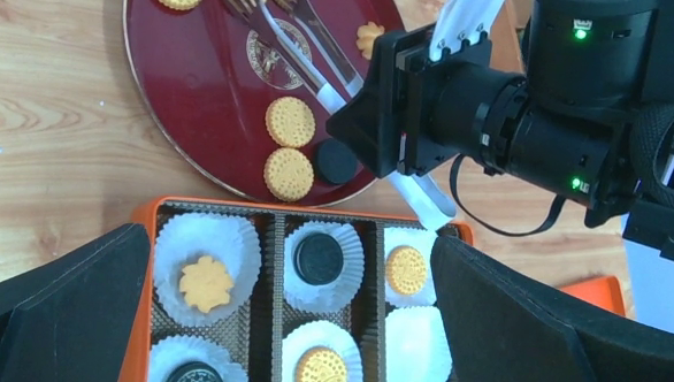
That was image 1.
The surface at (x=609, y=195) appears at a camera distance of 26.5 cm.
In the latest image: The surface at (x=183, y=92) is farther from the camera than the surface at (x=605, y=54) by 18.3 cm.
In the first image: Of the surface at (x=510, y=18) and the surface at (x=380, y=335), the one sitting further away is the surface at (x=510, y=18).
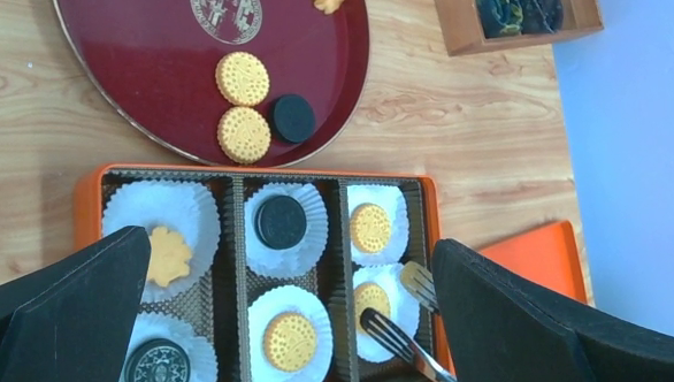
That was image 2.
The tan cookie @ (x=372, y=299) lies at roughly 48.2 cm from the camera.
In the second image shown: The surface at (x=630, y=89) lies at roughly 79.8 cm from the camera.
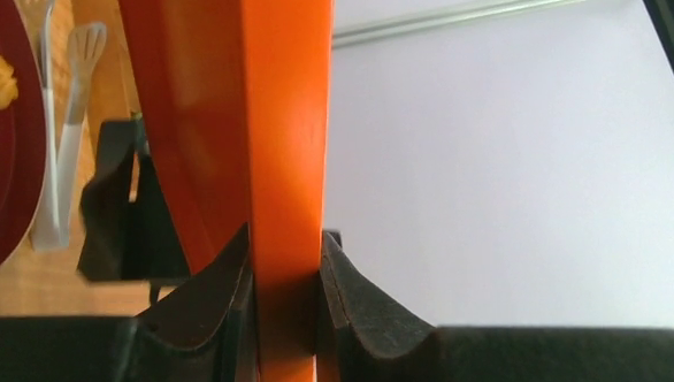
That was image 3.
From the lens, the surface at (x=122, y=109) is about 55.6 cm away.
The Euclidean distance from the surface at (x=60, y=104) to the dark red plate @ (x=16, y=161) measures 13.1 cm.
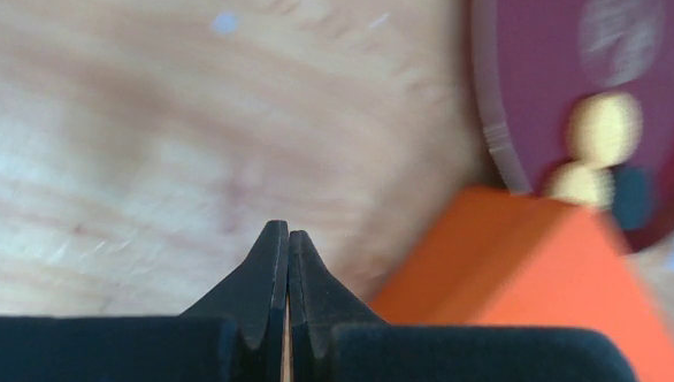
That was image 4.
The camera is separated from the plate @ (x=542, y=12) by 30.8 cm.
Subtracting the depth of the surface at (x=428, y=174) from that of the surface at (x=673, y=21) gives 9.1 cm.
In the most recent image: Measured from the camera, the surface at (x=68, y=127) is 18.8 cm away.
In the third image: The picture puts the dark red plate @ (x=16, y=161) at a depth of 38.2 cm.
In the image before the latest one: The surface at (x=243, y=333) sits 7.2 cm from the camera.
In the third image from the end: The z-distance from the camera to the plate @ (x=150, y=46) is 37.7 cm.
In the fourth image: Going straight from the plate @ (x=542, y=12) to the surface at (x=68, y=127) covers 27.3 cm.
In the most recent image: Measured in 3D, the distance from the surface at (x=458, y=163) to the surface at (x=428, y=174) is 2.3 cm.
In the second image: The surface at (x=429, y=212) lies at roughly 50.1 cm from the camera.
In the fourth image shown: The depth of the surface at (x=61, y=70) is 18.3 cm.
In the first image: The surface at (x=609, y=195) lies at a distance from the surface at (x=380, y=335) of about 24.1 cm.
